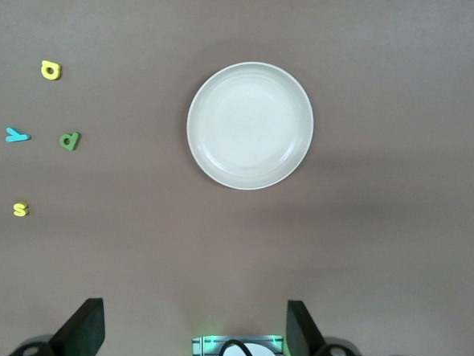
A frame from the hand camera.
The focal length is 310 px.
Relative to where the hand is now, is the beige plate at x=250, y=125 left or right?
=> right
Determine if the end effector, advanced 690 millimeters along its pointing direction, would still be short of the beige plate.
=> no
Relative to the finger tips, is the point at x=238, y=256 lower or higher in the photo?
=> higher
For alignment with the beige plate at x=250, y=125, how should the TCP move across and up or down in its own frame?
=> 65 millimeters right / 130 millimeters up
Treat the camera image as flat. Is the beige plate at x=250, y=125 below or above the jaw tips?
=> above
